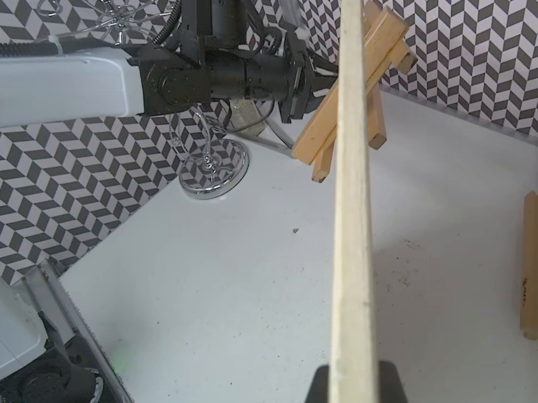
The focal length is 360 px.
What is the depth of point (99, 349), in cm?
56.8
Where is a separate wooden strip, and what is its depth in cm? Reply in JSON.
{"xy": [535, 203], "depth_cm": 53.4}
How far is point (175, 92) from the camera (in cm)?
40.6
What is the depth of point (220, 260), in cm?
61.8
